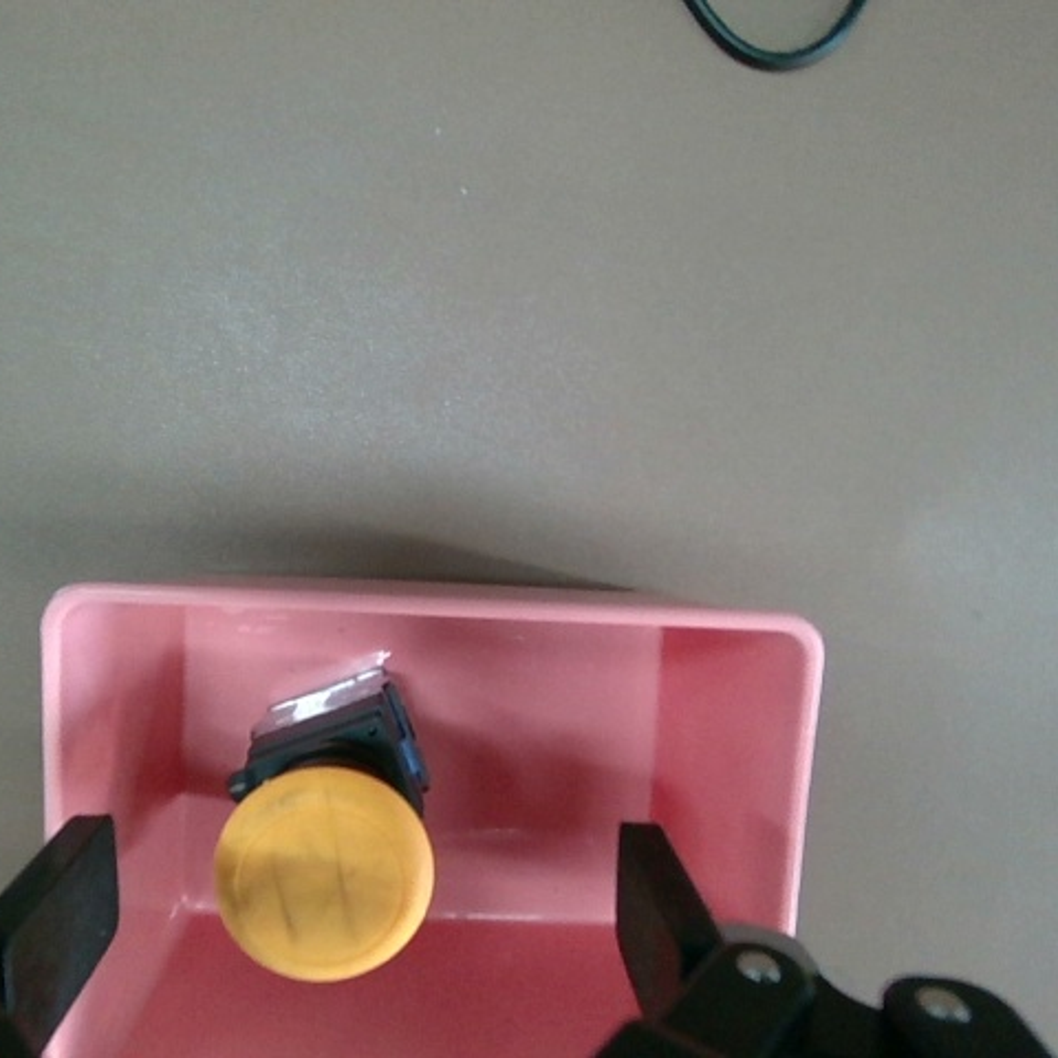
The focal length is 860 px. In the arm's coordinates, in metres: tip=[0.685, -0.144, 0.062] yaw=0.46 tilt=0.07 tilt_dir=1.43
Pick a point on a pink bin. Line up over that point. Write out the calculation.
Pink bin: pixel (426, 607)
Spot straight below the gripper: (374, 842)
Offset right in the picture ≈ 0.011 m
Offset up in the picture ≈ 0.045 m
Picture right, in the arm's axes = (cos(yaw), sin(yaw)) = (cos(0.46), sin(0.46)) = (0.896, 0.444)
Picture up, in the arm's axes = (-sin(yaw), cos(yaw)) = (-0.444, 0.896)
Move = offset right × picture right + offset up × picture up = 0.011 × (0.896, 0.444) + 0.045 × (-0.444, 0.896) = (-0.010, 0.045) m
Target = tip + move = (0.685, -0.144) + (-0.010, 0.045) = (0.675, -0.099) m
Length of the move = √((-0.010)² + 0.045²) = 0.046 m
Lined up already (within 0.02 m)? 0.046 ≥ 0.02, so no
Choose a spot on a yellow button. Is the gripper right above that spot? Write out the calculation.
Yellow button: pixel (322, 871)
Spot straight below the gripper: (374, 842)
Offset right in the picture ≈ -0.008 m
Offset up in the picture ≈ 0.002 m
Picture right, in the arm's axes = (cos(yaw), sin(yaw)) = (cos(0.46), sin(0.46)) = (0.896, 0.444)
Picture up, in the arm's axes = (-sin(yaw), cos(yaw)) = (-0.444, 0.896)
Move = offset right × picture right + offset up × picture up = -0.008 × (0.896, 0.444) + 0.002 × (-0.444, 0.896) = (-0.008, -0.002) m
Target = tip + move = (0.685, -0.144) + (-0.008, -0.002) = (0.677, -0.146) m
Length of the move = √((-0.008)² + (-0.002)²) = 0.008 m
Lined up (within 0.02 m)? 0.008 < 0.02, so yes
